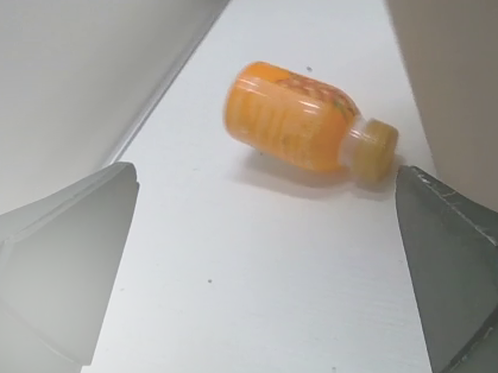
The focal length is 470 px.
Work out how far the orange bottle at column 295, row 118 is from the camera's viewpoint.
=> ~314 mm
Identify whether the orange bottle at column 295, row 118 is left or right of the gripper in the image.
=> Right
